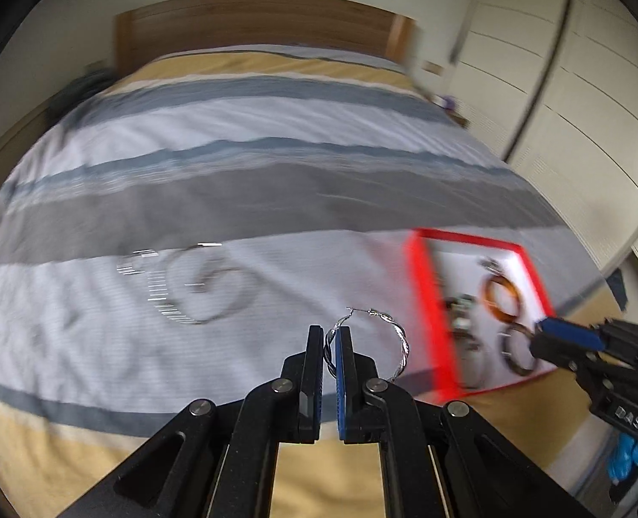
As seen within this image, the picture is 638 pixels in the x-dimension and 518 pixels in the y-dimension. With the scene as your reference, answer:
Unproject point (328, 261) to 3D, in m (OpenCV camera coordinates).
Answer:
(0.010, 0.003, 0.290)

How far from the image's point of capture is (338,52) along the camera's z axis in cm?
110.7

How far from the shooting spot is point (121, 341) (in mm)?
190

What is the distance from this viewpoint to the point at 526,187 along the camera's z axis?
60.2 cm

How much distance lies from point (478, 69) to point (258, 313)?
2073mm

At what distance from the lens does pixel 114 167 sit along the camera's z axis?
36.7 centimetres

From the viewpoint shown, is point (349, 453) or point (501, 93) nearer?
point (349, 453)

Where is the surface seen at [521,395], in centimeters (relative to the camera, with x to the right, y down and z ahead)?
(23.8, 16.0, 21.0)

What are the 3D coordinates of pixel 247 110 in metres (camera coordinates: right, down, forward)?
(-0.181, -0.373, 0.570)

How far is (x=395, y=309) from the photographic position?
26.4cm

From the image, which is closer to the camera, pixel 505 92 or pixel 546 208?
pixel 546 208

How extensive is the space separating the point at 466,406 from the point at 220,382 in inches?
7.48

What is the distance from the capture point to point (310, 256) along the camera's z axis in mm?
291

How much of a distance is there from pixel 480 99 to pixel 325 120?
1.524m

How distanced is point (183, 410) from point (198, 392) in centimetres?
14.8

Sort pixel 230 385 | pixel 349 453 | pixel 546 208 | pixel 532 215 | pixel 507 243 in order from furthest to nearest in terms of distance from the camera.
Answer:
pixel 546 208
pixel 532 215
pixel 507 243
pixel 230 385
pixel 349 453

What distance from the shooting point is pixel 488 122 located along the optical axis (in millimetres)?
1320

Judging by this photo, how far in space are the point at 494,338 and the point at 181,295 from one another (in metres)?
0.360

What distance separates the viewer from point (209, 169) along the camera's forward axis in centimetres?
37.8

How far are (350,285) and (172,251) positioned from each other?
0.205 metres

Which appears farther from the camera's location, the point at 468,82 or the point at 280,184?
the point at 468,82

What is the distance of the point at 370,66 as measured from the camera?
1110 mm

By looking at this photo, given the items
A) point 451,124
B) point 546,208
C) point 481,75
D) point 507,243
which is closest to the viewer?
point 507,243
